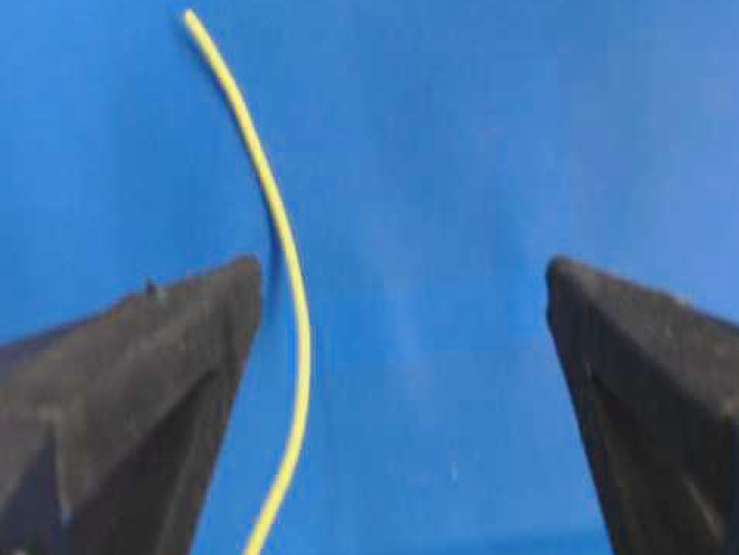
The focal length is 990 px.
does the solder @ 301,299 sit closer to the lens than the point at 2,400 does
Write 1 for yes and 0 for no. 0
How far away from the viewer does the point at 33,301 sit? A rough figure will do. 23 centimeters
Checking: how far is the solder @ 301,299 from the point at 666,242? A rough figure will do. 10 centimeters
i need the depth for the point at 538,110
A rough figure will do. 26 centimeters
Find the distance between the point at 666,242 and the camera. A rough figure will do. 26 centimeters
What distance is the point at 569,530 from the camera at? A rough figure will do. 26 centimeters
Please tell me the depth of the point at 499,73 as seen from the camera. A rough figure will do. 25 centimeters
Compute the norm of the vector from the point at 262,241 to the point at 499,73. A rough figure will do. 7 centimeters
